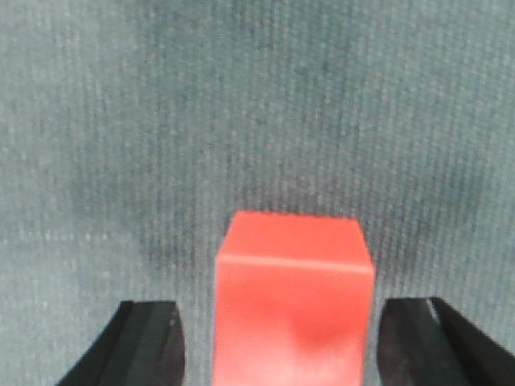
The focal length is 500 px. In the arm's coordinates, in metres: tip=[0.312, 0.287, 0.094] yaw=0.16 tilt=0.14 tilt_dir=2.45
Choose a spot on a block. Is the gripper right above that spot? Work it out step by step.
Block: pixel (293, 320)
Spot straight below the gripper: (274, 319)
Offset right in the picture ≈ 0.004 m
Offset up in the picture ≈ 0.007 m
Picture right, in the arm's axes = (cos(yaw), sin(yaw)) = (cos(0.16), sin(0.16)) = (0.987, 0.159)
Picture up, in the arm's axes = (-sin(yaw), cos(yaw)) = (-0.159, 0.987)
Move = offset right × picture right + offset up × picture up = 0.004 × (0.987, 0.159) + 0.007 × (-0.159, 0.987) = (0.003, 0.008) m
New position = tip + move = (0.312, 0.287) + (0.003, 0.008) = (0.315, 0.295) m
Length of the move = √(0.003² + 0.008²) = 0.009 m
Lined up (within 0.02 m)? 0.009 < 0.02, so yes
